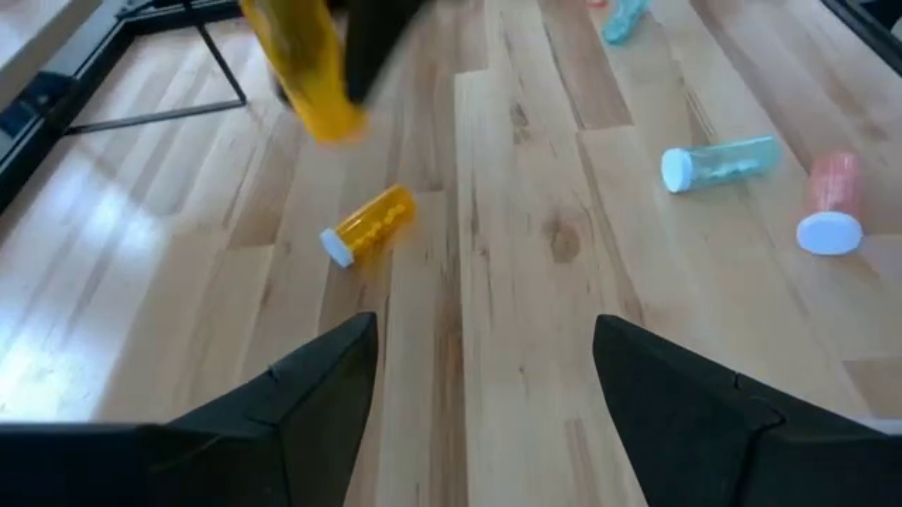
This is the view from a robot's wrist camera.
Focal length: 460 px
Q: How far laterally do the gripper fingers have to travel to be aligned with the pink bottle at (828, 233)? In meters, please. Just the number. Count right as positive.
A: 0.188
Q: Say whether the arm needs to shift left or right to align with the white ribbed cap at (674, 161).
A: right
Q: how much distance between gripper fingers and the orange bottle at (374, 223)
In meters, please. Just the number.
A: 0.213
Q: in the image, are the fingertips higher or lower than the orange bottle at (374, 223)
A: Lower.
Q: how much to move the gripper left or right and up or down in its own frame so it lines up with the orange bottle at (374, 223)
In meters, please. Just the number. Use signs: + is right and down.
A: -0.065, 0.028
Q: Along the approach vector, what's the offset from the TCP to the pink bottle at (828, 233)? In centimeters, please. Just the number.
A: 13.5
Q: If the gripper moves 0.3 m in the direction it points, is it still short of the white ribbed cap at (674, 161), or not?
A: No.
